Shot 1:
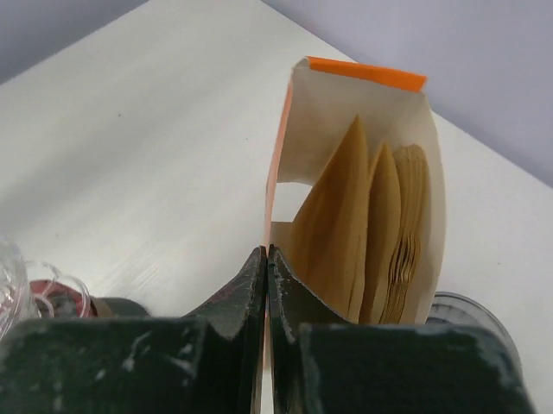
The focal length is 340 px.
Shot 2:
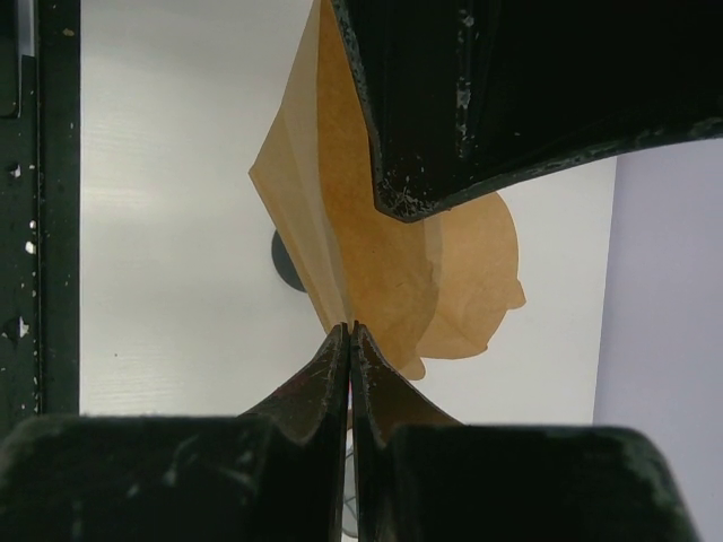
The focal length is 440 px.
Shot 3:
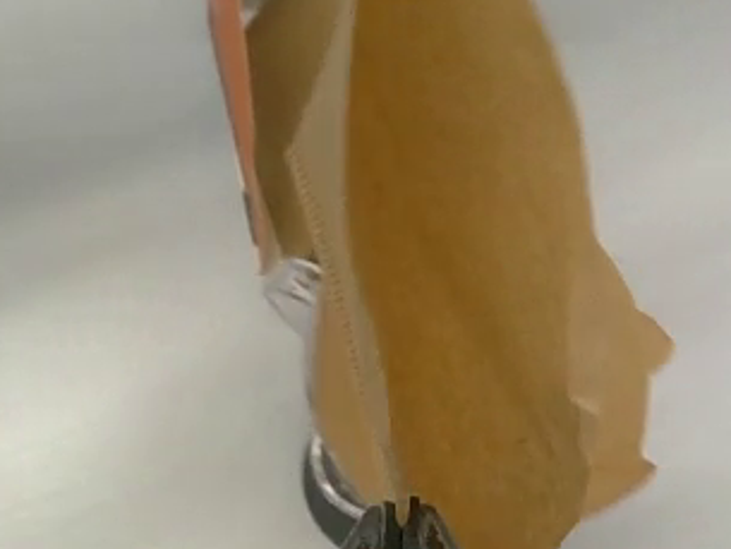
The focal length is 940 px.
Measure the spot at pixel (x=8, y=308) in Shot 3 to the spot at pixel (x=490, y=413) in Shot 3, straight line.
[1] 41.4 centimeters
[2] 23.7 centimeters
1
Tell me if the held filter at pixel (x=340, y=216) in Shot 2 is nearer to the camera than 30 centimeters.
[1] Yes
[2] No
1
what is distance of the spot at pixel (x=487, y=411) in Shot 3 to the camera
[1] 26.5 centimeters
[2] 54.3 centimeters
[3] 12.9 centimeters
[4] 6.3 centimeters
3
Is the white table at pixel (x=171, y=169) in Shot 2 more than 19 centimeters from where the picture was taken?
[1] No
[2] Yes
2
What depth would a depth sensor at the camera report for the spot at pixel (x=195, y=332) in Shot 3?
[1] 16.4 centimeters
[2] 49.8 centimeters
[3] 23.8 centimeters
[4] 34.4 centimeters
2
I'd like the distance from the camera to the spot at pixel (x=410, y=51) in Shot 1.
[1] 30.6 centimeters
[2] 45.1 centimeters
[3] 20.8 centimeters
2
